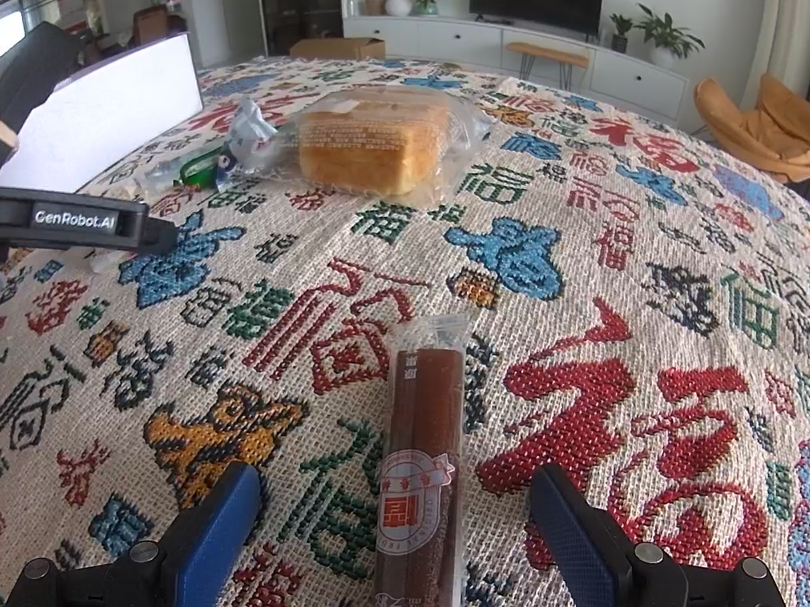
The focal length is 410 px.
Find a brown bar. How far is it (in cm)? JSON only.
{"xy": [418, 517], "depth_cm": 9.5}
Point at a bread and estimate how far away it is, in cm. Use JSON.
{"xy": [370, 145], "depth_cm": 18.6}
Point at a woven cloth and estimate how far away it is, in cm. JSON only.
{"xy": [680, 334], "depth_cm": 15.2}
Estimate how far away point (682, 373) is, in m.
0.138
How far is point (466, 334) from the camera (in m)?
0.152
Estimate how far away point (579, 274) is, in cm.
17.6
